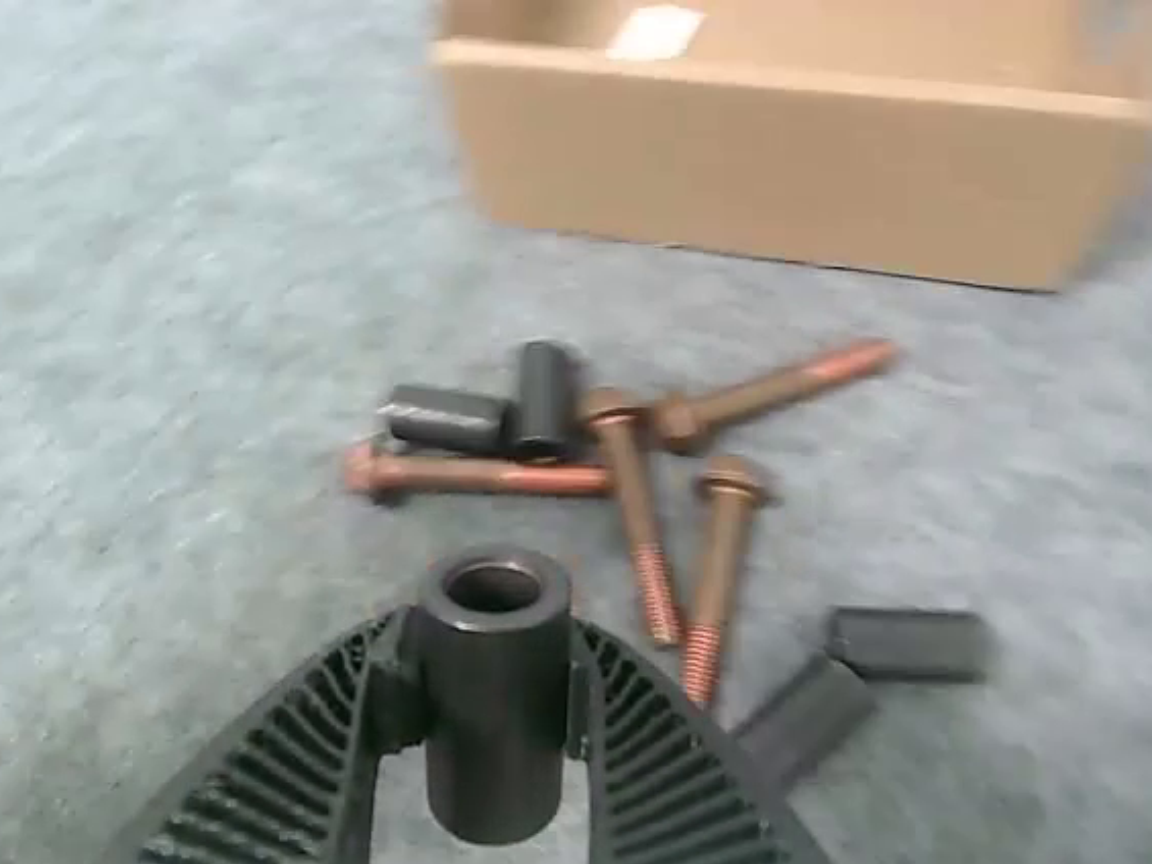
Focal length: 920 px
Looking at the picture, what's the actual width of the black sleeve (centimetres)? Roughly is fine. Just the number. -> 2
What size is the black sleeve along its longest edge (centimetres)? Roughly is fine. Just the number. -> 4
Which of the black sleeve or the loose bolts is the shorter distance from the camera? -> black sleeve
